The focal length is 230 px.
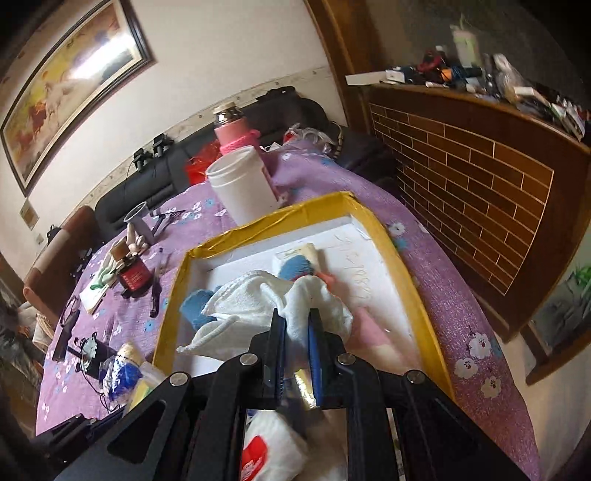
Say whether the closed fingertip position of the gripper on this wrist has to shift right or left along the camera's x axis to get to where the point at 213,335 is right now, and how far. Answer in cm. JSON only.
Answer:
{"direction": "left", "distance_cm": 4.3}

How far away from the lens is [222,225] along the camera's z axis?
0.390 m

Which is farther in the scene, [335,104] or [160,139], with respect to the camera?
[335,104]

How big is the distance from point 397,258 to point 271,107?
145.3cm

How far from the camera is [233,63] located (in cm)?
111.5

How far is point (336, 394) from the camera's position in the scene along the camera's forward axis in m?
0.064

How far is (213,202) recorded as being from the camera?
47.2 cm

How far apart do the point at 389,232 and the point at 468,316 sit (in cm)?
12.6

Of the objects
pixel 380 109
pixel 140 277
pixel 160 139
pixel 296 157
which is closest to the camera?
pixel 140 277

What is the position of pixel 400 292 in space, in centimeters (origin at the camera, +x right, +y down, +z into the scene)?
(8.8, 3.0, 16.8)

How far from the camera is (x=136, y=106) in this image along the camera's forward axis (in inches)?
42.94

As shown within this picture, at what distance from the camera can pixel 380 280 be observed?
19.7cm

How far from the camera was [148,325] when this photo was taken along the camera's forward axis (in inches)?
10.86

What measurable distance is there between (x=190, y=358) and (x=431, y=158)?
933 mm

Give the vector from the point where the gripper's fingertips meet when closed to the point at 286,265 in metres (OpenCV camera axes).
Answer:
(-0.005, -0.029, 0.065)

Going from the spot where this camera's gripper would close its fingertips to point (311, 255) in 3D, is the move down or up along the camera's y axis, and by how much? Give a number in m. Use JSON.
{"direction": "up", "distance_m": 0.037}

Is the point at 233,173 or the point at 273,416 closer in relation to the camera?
the point at 273,416

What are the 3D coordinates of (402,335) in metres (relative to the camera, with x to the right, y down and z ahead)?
(0.086, 0.062, 0.154)

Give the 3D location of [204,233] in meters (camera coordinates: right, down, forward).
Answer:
(-0.161, -0.041, 0.395)

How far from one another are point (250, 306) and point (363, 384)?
0.078 m

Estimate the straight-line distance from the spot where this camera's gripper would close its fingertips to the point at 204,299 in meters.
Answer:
0.113

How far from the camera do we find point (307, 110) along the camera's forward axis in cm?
123.2

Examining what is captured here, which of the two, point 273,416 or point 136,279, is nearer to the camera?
point 273,416

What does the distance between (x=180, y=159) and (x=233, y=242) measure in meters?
1.307

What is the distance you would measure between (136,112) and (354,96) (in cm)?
151.7

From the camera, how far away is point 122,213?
1.302 m

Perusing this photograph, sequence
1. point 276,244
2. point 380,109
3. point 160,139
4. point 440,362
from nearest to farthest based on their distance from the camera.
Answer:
point 440,362 < point 276,244 < point 380,109 < point 160,139
